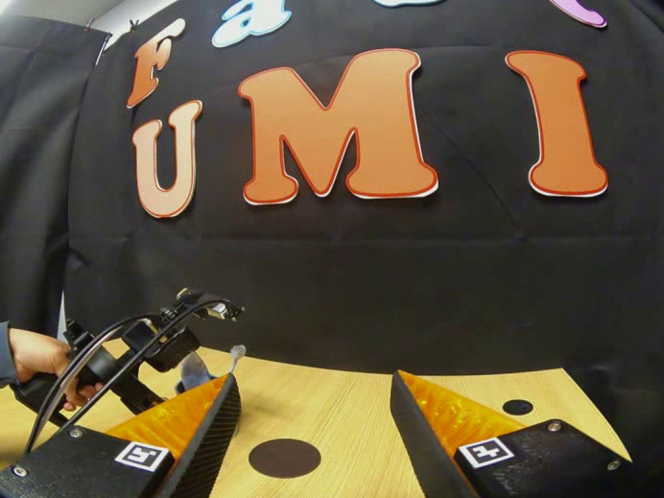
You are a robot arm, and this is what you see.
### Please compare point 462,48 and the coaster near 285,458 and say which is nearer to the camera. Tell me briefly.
That's the coaster near 285,458.

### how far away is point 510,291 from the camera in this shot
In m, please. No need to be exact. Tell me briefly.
About 0.44 m from the camera.

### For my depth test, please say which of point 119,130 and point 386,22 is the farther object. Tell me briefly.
Point 119,130 sits farther back.

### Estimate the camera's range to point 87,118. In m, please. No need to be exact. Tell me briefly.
Depth: 0.73 m.

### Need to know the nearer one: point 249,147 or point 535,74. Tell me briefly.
It's point 535,74.

